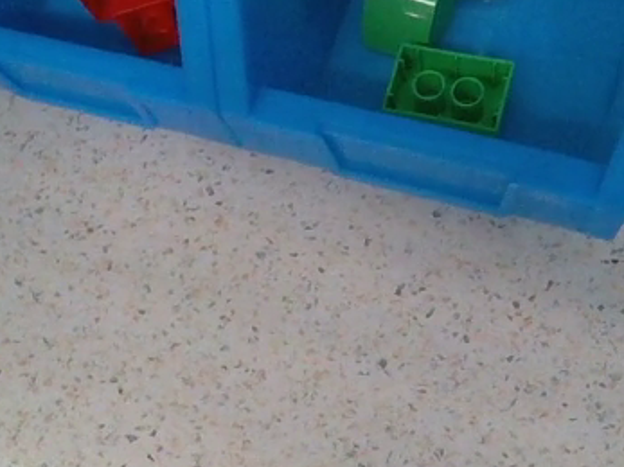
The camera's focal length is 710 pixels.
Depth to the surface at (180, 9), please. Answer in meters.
0.250m
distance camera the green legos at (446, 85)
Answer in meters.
0.304m
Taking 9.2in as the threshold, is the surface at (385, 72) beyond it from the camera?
yes
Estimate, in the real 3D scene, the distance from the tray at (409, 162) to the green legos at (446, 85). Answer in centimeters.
6.2cm
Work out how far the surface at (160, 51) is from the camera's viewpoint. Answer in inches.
13.8in
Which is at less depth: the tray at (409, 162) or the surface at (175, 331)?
the tray at (409, 162)
